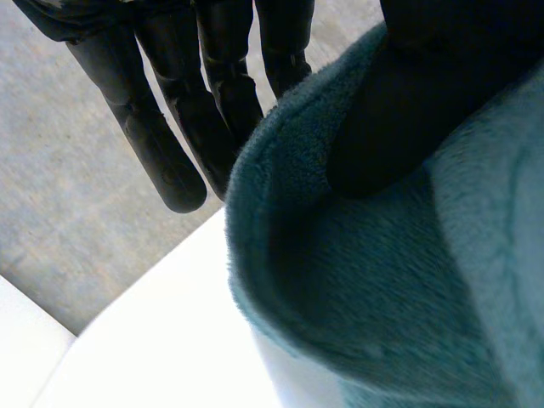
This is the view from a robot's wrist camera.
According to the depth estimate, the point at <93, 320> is 498 mm from the camera.
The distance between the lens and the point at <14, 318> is 423 mm.
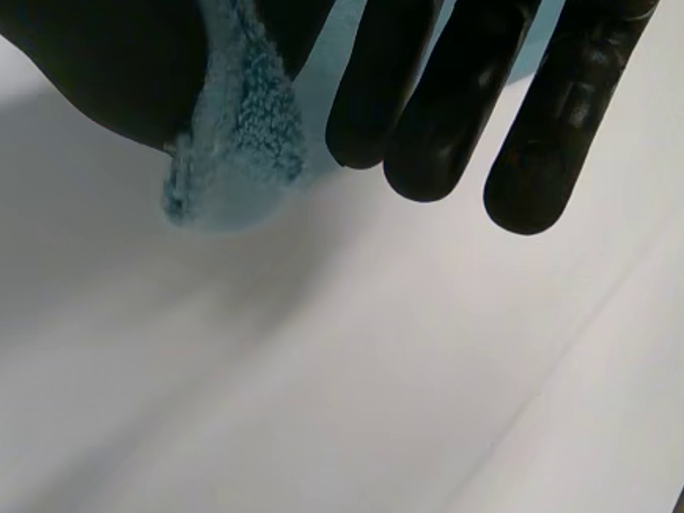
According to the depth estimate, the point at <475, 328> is 300 mm from the camera.
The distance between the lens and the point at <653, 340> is 407 mm.
